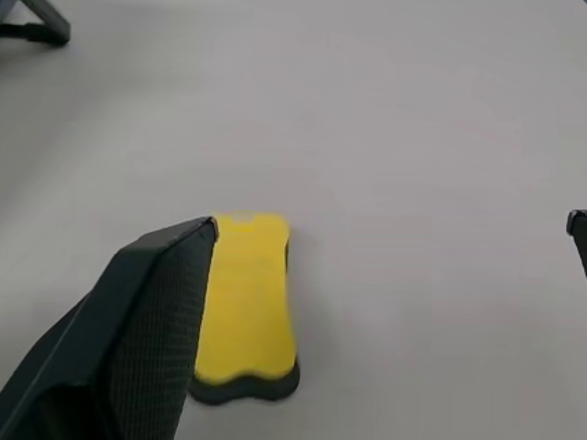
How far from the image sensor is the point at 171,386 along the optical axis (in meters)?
0.08

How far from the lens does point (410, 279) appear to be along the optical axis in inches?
8.66

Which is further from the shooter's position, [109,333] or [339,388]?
[339,388]

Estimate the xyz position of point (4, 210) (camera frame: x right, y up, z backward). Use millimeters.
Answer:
(-111, 4, -218)

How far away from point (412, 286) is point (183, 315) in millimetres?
145

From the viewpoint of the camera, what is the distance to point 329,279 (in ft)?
0.71

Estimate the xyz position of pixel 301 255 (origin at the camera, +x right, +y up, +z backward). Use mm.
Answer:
(4, -14, -223)

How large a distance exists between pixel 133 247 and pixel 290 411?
0.11 metres

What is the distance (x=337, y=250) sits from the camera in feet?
0.75

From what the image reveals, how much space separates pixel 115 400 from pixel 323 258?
16.4 cm

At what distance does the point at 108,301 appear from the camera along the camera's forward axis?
70 mm

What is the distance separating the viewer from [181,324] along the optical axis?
86 millimetres

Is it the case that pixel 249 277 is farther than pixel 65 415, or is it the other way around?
pixel 249 277

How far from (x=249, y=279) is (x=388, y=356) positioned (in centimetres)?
5.6

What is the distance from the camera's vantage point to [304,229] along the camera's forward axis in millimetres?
235

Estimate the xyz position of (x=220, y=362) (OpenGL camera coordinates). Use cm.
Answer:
(-2.2, -4.3, -17.1)

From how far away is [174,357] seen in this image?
83mm

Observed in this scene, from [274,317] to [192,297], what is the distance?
0.09 m

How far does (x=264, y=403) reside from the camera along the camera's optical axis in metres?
0.17

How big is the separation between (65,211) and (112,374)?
0.18 meters
